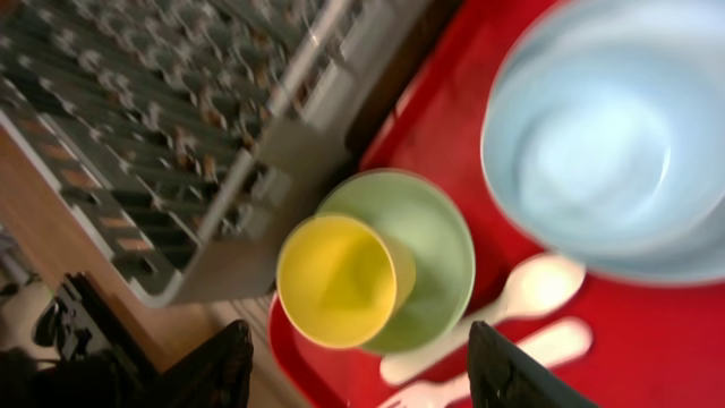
After a horizontal mirror of the image, is the white fork located at (x=560, y=343) found to the right or left of the cup located at (x=346, y=266)?
A. left
B. right
A. left
In OpenGL-style texture coordinates with v = 0 at the bottom of the image, which has the greater v, the cup located at (x=346, y=266) or the white fork located at (x=560, y=343)?
A. the white fork
B. the cup
B. the cup
If a line-scan sensor read this frame column by column starting from the left edge, which would it capture first, the cup located at (x=346, y=266) or the white fork located at (x=560, y=343)?
A. the cup
B. the white fork
A. the cup
If a horizontal line sweeps down the photo from its top edge, which would it touch first, the white fork located at (x=560, y=343) or the cup located at (x=346, y=266)?
A. the white fork
B. the cup
B. the cup
Which side of centre, left or right, is the only one the part of the red tray located at (x=650, y=366) is present in?
A. right
B. left
A. right
